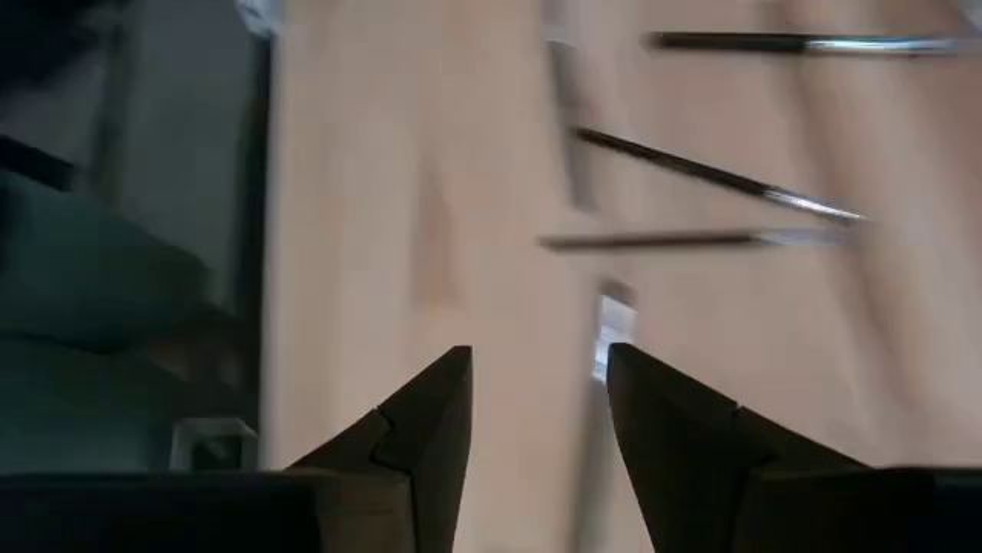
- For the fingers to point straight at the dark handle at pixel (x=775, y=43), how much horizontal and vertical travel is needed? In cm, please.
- Right by 12.8 cm, up by 7.8 cm
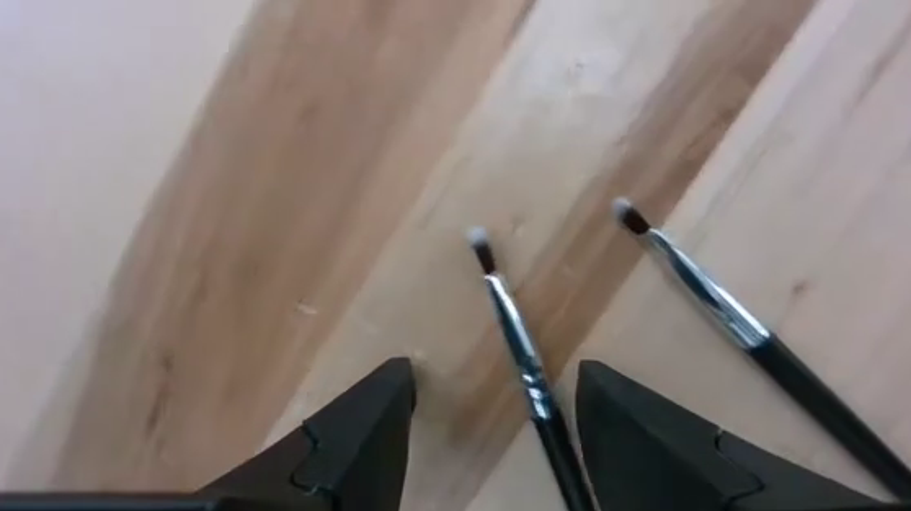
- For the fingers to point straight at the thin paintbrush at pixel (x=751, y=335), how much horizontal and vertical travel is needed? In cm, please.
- Right by 4.5 cm, up by 1.8 cm
